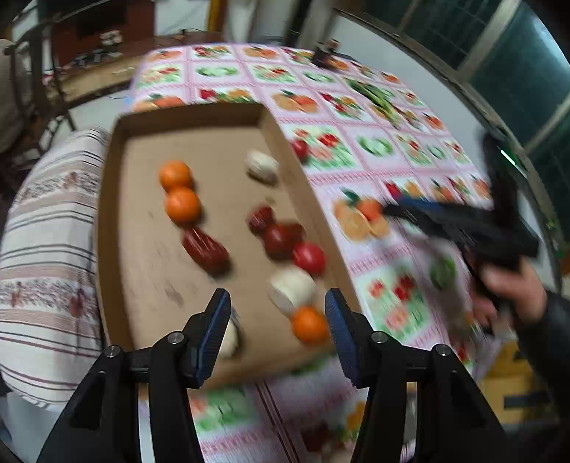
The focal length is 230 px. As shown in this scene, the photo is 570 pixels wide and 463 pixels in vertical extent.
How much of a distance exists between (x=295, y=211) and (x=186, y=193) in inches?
4.86

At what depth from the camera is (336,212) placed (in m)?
0.28

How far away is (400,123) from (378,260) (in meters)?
0.40

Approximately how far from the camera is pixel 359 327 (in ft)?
0.28

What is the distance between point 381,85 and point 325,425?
0.82 meters

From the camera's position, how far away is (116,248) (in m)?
0.17

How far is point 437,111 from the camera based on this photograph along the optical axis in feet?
3.53

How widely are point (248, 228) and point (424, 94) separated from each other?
1608mm

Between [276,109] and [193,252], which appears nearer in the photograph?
[193,252]

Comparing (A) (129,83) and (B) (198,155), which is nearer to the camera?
(B) (198,155)

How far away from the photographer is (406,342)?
0.741ft

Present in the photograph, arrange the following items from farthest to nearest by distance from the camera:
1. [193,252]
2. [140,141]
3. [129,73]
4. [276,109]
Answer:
[129,73]
[276,109]
[140,141]
[193,252]

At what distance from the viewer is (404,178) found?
356 millimetres

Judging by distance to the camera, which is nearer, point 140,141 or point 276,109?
point 140,141

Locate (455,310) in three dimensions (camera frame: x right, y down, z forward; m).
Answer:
(0.270, 0.122, 0.268)

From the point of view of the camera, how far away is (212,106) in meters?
0.26

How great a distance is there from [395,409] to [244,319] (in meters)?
0.16

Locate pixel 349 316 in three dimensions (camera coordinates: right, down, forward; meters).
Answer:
(0.028, 0.037, 0.092)

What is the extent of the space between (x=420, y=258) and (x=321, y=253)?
0.592 ft

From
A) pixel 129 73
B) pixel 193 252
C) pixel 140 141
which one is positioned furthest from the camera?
pixel 129 73

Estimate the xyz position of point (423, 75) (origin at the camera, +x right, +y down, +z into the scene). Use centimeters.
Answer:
(93.9, -105.1, 104.2)

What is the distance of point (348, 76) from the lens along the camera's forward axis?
1.712 feet

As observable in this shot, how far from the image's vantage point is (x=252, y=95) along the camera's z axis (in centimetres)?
34.8
